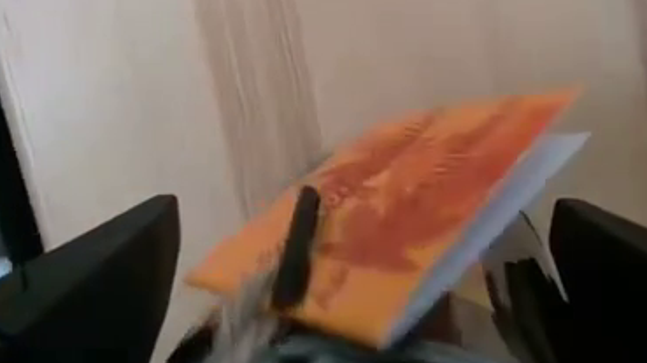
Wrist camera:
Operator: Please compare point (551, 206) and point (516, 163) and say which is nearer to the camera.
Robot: Point (516, 163)
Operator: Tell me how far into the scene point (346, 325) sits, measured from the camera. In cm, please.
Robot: About 8.0 cm
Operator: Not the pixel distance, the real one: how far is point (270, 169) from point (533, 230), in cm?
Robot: About 6.9 cm
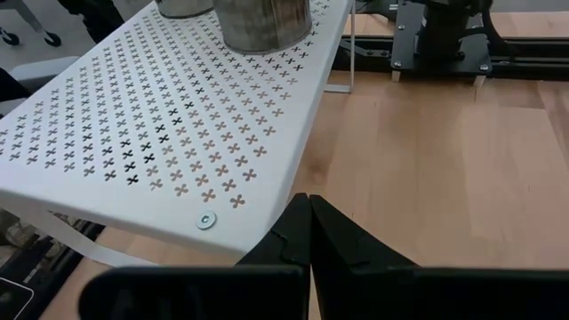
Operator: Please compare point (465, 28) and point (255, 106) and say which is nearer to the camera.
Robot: Point (255, 106)
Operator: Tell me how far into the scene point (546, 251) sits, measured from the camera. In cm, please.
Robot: About 24.2 cm
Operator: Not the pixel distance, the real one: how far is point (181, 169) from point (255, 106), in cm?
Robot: About 6.0 cm
